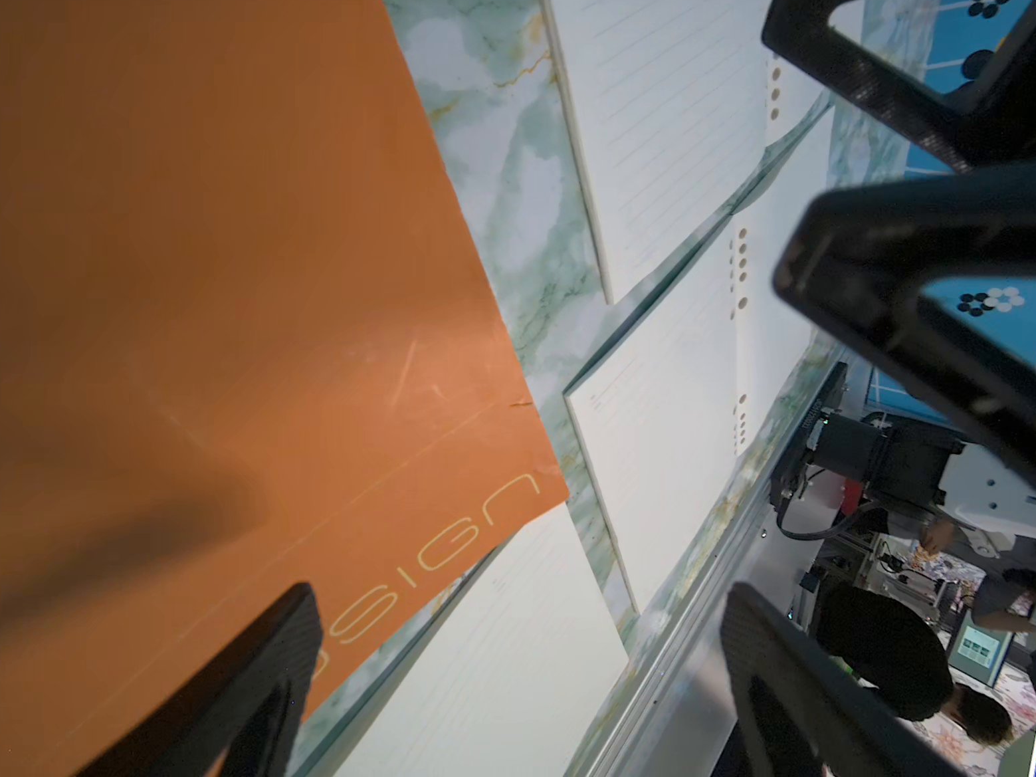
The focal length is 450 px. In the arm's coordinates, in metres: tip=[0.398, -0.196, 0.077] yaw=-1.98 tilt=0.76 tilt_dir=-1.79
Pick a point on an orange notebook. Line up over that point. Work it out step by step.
Orange notebook: pixel (191, 385)
Where the gripper would land: (376, 484)
Error right in the picture ≈ -0.039 m
Error up in the picture ≈ 0.042 m
Picture right, in the arm's axes = (cos(yaw), sin(yaw)) = (cos(-1.98), sin(-1.98)) = (-0.398, -0.917)
Picture up, in the arm's axes = (-sin(yaw), cos(yaw)) = (0.917, -0.398)
Move = error right × picture right + error up × picture up = -0.039 × (-0.398, -0.917) + 0.042 × (0.917, -0.398) = (0.054, 0.019) m
New position = tip + move = (0.398, -0.196) + (0.054, 0.019) = (0.452, -0.177) m
Distance to move = √(0.054² + 0.019²) = 0.057 m
Lined up to begin with (within 0.02 m)? 0.057 ≥ 0.02, so no
